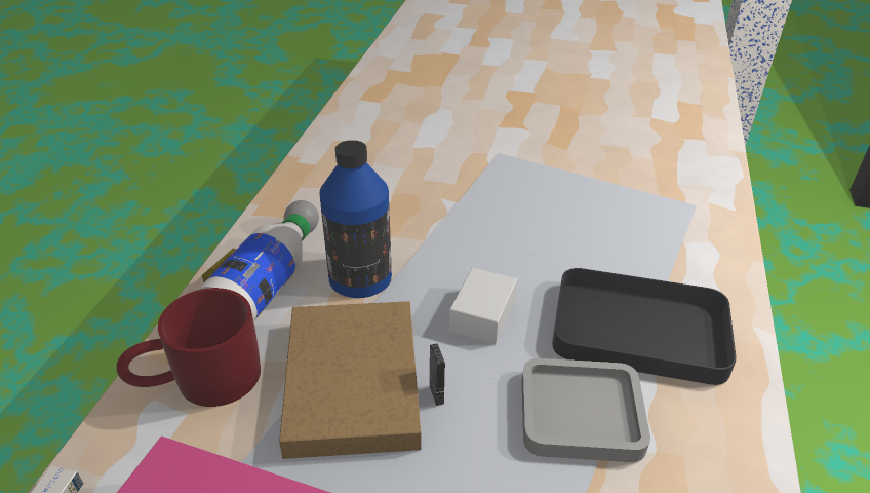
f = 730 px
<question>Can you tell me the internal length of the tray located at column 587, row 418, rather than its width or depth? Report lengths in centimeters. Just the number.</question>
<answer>8.9</answer>
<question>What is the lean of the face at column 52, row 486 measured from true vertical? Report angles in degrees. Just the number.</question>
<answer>90</answer>
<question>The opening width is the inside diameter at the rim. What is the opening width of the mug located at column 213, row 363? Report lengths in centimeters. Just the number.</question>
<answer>7.2</answer>
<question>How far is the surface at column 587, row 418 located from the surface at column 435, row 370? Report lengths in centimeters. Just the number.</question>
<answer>13.9</answer>
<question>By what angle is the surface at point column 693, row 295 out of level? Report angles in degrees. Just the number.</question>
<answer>89</answer>
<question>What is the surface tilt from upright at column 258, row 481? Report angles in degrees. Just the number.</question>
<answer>90</answer>
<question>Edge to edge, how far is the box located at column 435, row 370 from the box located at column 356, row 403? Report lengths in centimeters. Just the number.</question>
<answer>1.2</answer>
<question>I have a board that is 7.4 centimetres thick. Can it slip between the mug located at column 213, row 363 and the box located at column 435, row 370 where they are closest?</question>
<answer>yep</answer>
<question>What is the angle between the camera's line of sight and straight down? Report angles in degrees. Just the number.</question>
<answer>51</answer>
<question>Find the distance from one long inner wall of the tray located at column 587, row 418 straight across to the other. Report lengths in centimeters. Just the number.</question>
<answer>8.0</answer>
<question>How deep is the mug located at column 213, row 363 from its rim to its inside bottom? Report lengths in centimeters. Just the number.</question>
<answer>6.5</answer>
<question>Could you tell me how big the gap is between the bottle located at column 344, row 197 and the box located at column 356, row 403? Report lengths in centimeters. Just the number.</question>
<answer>3.6</answer>
